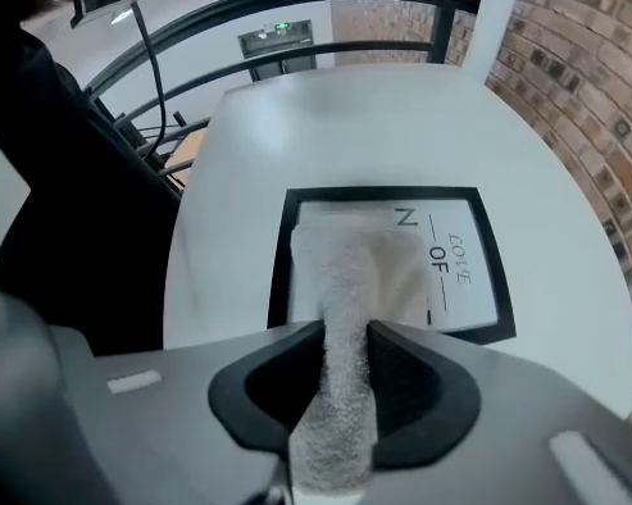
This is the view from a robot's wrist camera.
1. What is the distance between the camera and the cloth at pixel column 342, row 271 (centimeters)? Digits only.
11.6
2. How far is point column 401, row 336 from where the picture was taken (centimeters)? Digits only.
8.2
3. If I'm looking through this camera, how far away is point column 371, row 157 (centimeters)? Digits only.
19.4
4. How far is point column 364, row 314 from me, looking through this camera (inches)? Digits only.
4.2
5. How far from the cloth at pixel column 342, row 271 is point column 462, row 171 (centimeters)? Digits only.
18.6
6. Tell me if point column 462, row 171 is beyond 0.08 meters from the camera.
yes
